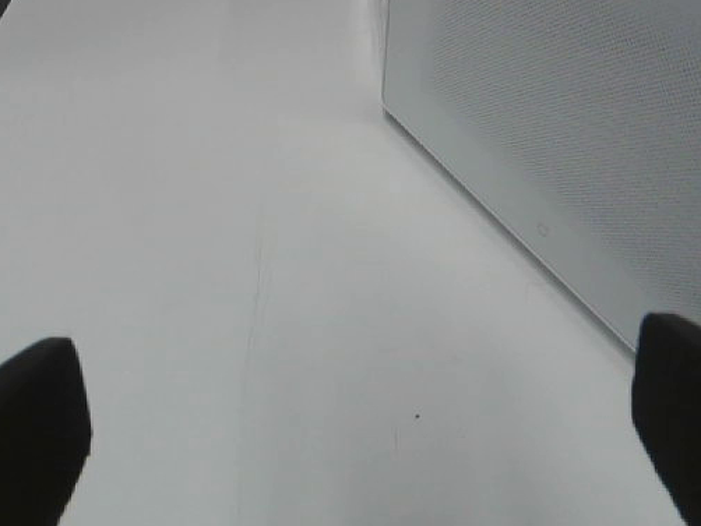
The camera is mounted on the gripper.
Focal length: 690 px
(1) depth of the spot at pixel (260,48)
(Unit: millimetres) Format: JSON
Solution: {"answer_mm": 532}
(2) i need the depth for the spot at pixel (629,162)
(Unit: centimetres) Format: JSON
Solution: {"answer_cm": 30.5}
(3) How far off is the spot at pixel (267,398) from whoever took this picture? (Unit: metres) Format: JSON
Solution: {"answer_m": 0.354}
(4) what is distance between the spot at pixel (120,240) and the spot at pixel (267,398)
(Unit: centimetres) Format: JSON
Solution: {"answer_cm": 14.1}
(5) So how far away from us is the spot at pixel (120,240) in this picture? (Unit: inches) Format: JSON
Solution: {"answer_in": 16.5}
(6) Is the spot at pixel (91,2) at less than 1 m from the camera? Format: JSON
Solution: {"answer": true}
